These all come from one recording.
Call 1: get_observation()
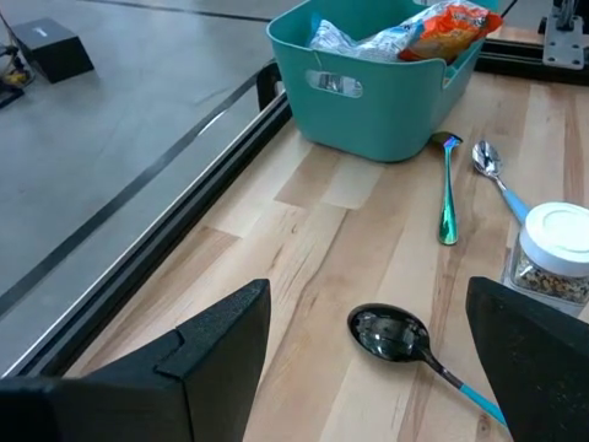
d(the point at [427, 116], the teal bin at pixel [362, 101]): 6.9 centimetres
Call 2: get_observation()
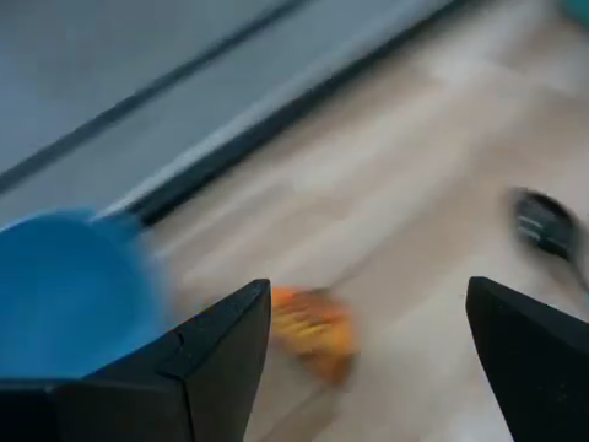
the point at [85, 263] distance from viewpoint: 30.6 centimetres
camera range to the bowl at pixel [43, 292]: 30.0 centimetres
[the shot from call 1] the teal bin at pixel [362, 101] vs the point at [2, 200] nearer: the teal bin at pixel [362, 101]
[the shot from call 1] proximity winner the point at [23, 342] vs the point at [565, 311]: the point at [565, 311]
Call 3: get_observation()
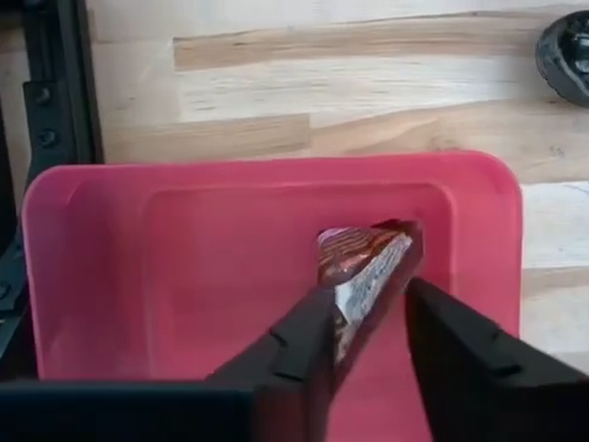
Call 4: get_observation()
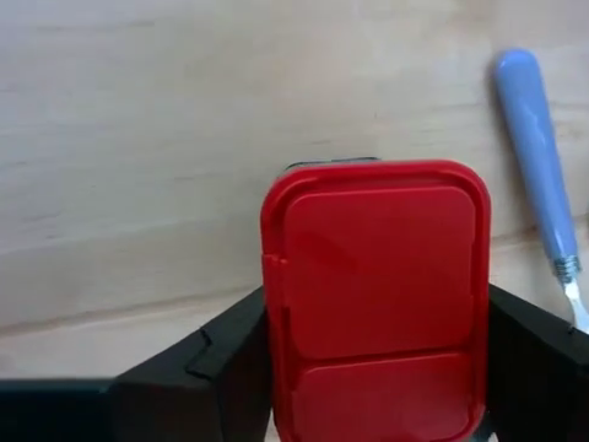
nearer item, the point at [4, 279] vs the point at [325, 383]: the point at [325, 383]
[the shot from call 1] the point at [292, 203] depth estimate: 39.5 centimetres
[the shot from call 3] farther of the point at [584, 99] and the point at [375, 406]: the point at [375, 406]
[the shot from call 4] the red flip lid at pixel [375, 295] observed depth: 7.8 centimetres
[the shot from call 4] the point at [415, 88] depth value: 15.4 centimetres
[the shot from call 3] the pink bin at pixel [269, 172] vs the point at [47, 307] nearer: the point at [47, 307]
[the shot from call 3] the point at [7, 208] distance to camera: 23.1 centimetres
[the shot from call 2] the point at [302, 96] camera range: 35.6 centimetres
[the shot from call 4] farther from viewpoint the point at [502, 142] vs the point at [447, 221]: the point at [502, 142]
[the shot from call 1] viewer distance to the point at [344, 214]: 37.6 centimetres
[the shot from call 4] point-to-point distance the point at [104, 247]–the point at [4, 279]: 4.3 centimetres
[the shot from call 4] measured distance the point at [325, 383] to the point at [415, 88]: 11.9 centimetres
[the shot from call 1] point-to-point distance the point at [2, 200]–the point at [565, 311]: 226.2 centimetres
